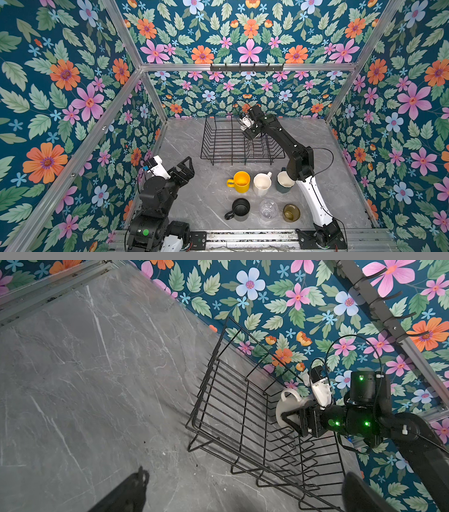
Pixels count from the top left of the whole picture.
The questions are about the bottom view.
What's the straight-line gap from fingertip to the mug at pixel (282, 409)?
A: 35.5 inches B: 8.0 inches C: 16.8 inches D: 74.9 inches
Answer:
C
